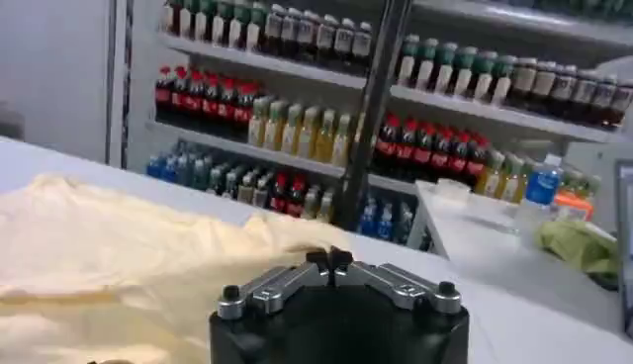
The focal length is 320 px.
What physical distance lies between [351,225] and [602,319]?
858mm

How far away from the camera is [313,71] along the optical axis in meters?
1.238

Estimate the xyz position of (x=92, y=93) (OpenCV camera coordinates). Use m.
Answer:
(-1.450, -0.596, 2.042)

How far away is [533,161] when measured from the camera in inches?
50.47

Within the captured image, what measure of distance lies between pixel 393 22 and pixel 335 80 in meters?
0.297

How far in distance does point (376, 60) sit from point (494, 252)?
2.430 ft

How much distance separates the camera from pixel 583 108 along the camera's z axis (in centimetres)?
122.2

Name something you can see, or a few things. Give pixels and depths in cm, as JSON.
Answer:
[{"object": "rumpled shirt", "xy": [109, 257], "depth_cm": 38.0}]

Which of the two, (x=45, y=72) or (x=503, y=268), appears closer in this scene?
(x=503, y=268)

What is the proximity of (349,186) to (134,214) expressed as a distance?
84.7cm

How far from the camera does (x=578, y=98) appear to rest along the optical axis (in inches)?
47.14

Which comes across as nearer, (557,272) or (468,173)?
(557,272)

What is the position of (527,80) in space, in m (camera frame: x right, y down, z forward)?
(0.784, -0.398, 1.200)

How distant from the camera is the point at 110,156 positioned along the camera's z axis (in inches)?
83.99

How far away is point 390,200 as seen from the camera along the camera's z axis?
4.907 ft

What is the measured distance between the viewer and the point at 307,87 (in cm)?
156.1

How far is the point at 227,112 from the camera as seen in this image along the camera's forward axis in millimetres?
1319
